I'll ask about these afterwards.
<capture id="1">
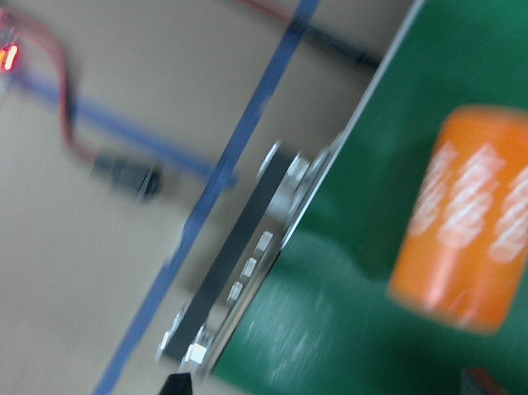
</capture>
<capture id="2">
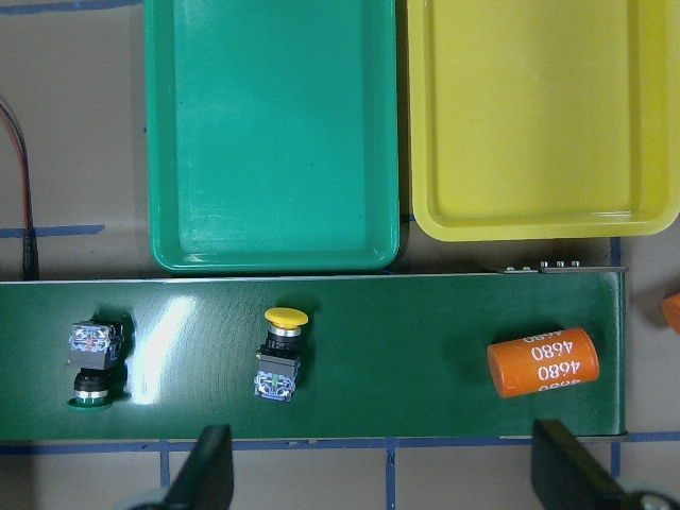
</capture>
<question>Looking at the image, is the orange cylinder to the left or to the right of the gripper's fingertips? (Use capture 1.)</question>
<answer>Right.</answer>
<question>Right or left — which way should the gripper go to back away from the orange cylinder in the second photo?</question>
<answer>Left.</answer>
